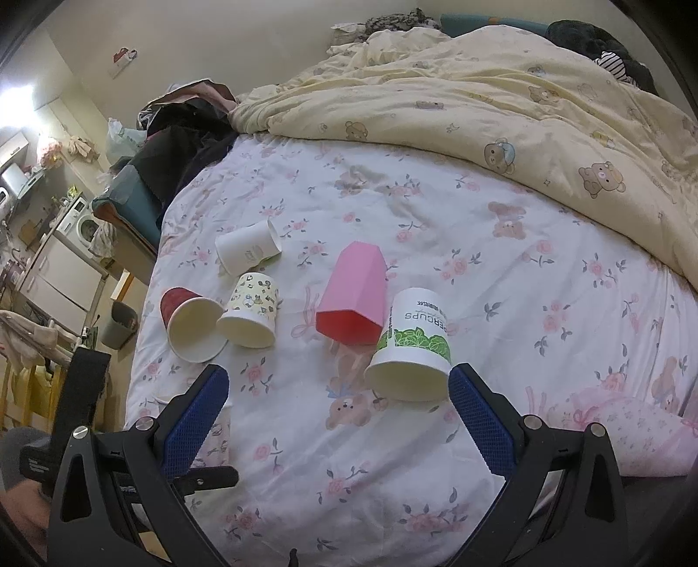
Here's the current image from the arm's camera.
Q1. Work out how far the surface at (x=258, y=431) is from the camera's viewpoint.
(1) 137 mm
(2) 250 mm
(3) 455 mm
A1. 2

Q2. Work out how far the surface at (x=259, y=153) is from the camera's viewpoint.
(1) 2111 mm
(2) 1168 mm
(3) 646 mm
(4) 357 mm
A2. 3

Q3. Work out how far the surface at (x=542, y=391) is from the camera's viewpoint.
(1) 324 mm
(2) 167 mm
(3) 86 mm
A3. 2

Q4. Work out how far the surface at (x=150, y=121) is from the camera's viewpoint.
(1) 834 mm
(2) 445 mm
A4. 1

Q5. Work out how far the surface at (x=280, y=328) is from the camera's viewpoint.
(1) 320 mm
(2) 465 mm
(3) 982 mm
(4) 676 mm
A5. 1

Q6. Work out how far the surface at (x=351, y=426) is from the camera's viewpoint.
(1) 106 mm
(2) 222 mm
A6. 2

